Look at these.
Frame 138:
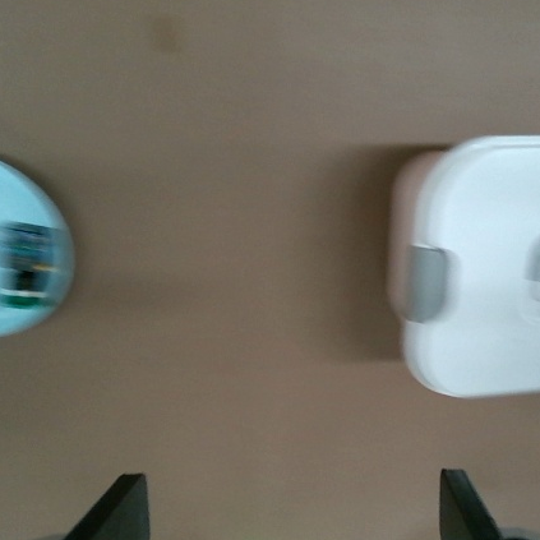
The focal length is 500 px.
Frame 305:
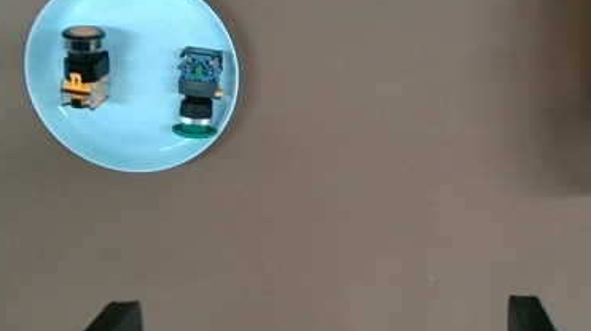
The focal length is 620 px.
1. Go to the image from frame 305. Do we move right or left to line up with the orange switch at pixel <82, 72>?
left
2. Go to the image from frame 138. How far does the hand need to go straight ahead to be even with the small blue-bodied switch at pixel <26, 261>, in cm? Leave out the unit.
30.5
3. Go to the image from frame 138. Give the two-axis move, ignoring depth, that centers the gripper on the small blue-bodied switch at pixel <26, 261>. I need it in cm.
left by 27.5 / up by 6.6
